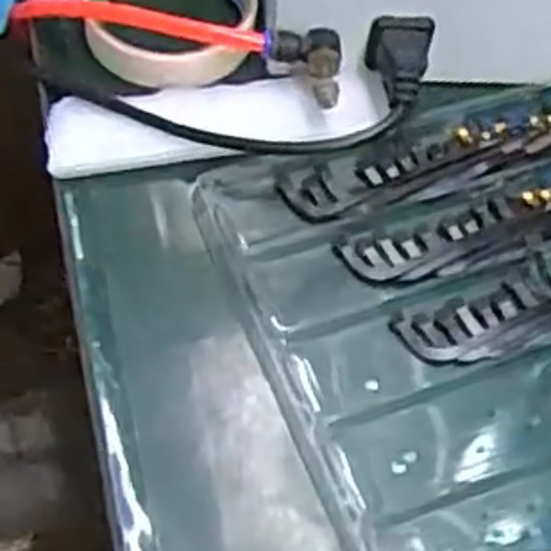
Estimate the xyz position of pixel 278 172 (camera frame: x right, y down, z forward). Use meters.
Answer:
(0.001, -0.047, 0.475)

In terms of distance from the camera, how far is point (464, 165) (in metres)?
0.487

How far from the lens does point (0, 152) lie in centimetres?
90.6

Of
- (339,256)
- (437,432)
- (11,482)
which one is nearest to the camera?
(437,432)

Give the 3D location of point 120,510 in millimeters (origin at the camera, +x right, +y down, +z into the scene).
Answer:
(-58, 89, 394)

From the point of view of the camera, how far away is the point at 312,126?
1.618 feet

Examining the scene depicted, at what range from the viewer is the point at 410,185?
481 millimetres

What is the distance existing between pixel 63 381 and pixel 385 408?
1.847 feet

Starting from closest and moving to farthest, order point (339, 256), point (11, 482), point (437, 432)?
point (437, 432)
point (339, 256)
point (11, 482)

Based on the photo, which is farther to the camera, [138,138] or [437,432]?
[138,138]

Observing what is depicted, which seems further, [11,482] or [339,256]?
[11,482]

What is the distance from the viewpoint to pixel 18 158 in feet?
3.008

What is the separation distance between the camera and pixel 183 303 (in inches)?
17.48

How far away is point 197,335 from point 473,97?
0.622 feet

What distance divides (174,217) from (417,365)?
0.128 m

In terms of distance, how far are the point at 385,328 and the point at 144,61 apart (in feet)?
0.579

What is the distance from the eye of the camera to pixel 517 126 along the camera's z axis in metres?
0.505

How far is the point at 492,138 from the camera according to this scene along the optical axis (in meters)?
0.498

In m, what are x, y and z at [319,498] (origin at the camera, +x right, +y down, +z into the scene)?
(0.017, 0.085, 0.400)

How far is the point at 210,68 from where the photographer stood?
1.632 ft

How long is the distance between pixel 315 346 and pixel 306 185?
82mm

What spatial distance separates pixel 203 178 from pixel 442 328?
0.128 metres

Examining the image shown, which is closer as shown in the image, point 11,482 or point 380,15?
point 380,15
